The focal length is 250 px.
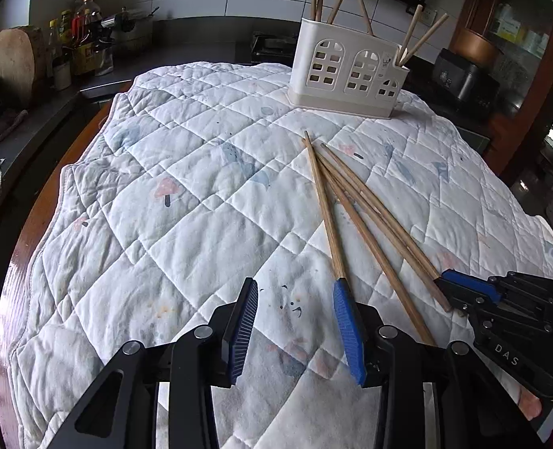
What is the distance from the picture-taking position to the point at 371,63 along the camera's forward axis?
0.302m

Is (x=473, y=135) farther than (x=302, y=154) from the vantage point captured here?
Yes

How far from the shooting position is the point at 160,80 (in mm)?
396

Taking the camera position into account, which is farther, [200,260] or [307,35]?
[307,35]

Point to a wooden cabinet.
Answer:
(526,43)

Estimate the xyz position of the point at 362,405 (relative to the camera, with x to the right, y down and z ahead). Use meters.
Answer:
(0.050, 0.112, 0.116)

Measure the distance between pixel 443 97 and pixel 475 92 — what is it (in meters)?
0.162

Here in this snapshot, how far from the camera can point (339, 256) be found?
182 millimetres

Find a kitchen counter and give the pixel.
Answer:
(24, 123)

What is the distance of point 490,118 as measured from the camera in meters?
0.761

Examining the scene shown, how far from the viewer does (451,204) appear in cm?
26.2

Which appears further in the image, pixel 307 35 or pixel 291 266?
pixel 307 35

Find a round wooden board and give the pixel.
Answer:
(10,63)

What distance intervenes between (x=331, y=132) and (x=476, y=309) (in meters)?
0.276

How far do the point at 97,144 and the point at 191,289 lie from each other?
25.0cm

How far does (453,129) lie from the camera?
1.486ft

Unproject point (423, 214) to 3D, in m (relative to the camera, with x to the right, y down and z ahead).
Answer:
(0.161, -0.010, 0.237)

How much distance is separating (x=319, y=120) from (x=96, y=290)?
33.9cm

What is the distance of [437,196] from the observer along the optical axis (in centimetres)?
26.6

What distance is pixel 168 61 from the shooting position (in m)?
0.573
